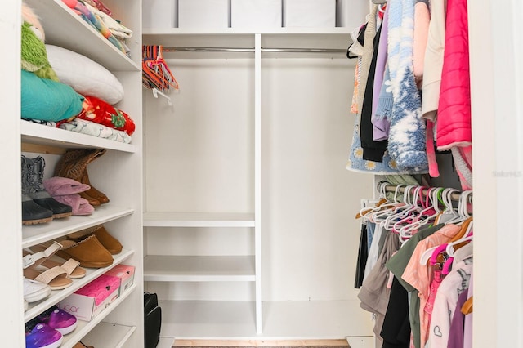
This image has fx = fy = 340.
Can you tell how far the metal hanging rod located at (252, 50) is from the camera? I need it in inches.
106.2 in.
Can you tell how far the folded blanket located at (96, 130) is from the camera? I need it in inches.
67.2 in.
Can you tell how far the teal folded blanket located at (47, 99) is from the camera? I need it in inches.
52.1 in.
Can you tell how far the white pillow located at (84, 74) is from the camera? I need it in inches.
65.7 in.
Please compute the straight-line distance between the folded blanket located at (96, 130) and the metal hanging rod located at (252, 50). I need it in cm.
146.3 cm.
